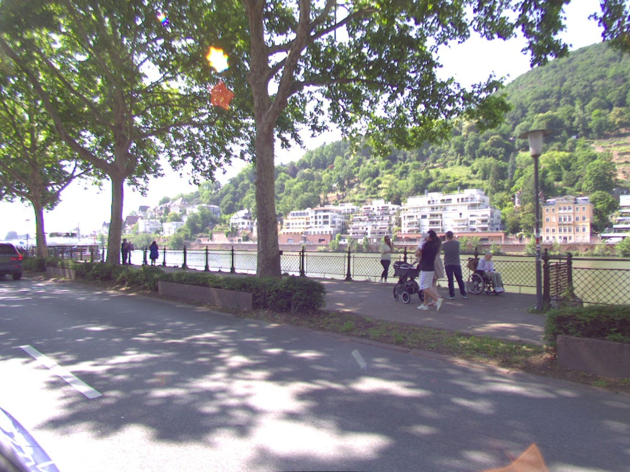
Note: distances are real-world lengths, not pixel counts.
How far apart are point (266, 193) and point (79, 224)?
72.8m

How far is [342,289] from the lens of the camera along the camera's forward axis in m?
12.3

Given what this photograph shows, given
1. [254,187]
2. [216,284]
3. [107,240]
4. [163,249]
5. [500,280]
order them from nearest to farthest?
[216,284], [500,280], [254,187], [107,240], [163,249]

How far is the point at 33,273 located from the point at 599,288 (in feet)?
80.7

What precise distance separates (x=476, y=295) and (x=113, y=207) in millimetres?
17610

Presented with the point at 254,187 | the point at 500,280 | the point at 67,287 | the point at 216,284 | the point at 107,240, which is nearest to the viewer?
the point at 216,284

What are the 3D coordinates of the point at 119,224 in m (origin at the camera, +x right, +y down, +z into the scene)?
(-9.92, -0.57, 20.14)

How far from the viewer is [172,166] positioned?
27.7 meters

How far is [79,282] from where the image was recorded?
1592 cm

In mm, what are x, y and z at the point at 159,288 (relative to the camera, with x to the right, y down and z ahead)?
(-4594, 1493, 11713)

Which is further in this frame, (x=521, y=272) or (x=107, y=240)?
(x=107, y=240)

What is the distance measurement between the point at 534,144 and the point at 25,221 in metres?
44.6

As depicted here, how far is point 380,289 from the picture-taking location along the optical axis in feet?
40.3

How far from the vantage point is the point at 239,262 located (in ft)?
62.2

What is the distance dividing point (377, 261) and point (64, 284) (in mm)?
12426

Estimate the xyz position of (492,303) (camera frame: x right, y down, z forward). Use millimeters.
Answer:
(4210, 1552, 9205)

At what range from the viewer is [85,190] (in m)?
36.4

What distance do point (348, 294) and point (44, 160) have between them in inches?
1089

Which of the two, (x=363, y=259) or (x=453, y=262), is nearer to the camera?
(x=453, y=262)

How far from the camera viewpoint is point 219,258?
65.2ft

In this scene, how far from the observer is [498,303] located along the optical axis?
9.16 meters

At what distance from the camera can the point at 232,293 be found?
9.24 m

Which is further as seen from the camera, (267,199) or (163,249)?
(163,249)
